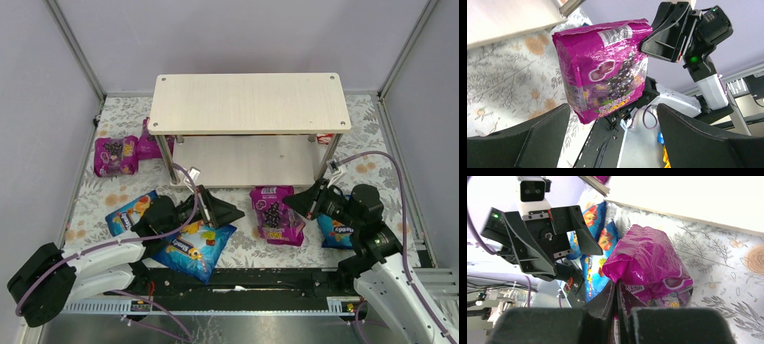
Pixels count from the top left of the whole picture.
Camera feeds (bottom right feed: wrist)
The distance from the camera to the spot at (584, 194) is seven hundred twenty millimetres.
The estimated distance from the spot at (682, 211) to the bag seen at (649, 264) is one hundred sixty-seven millimetres.
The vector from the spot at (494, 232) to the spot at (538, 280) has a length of six hundred fourteen millimetres.
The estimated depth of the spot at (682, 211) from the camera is two hundred fifty-one millimetres.
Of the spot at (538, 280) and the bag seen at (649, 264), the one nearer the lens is the bag seen at (649, 264).
